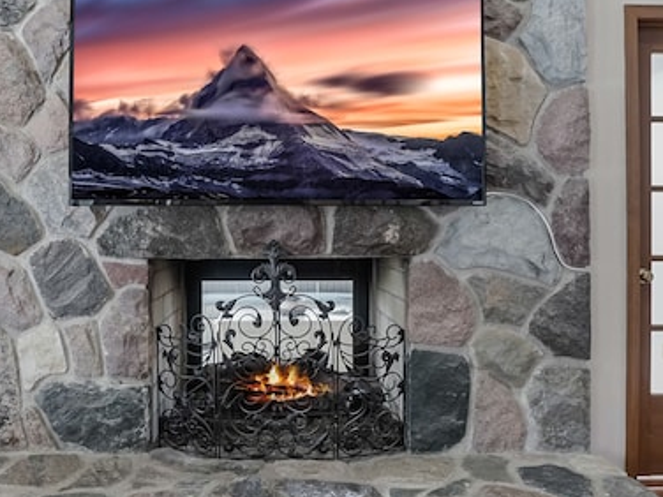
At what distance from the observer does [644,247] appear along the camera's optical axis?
9.72 feet

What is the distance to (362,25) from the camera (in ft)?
8.09

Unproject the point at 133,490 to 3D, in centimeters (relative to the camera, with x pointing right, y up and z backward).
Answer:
(-64, -79, -215)

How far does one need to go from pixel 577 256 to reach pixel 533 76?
0.70 metres

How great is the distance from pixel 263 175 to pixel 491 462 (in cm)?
132

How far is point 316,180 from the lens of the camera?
2.47m

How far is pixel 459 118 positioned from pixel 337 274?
2.72 feet

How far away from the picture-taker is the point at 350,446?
8.43 feet

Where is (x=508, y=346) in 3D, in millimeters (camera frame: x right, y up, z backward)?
(658, -368, -2640)

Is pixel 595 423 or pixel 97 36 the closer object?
pixel 97 36

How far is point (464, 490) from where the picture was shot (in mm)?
2262

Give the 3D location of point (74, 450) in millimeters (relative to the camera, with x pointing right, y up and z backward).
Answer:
(-967, -762, -2477)

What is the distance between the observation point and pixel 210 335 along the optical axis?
2.91 metres

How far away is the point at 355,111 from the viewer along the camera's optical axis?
247 centimetres

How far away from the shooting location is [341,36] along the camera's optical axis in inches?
96.8

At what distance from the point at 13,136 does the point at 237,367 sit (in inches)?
48.6

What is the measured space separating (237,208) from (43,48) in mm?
955

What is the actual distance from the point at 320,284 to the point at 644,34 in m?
1.69

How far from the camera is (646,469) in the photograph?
9.76 ft
